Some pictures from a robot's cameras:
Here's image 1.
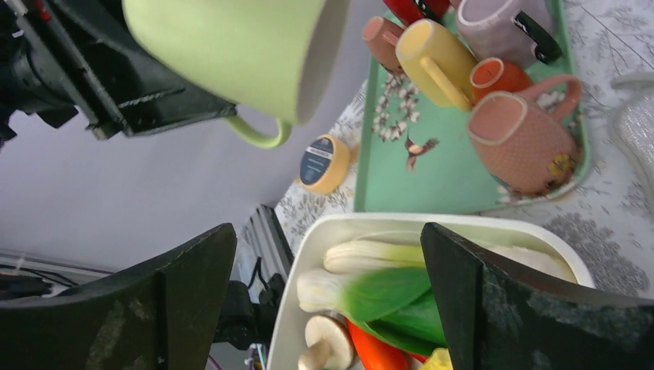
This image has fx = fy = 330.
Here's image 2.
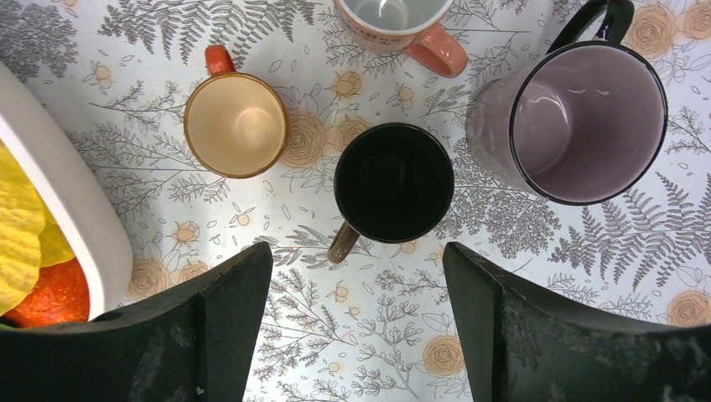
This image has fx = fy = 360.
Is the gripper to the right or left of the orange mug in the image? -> right
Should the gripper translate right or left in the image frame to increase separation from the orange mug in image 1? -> left
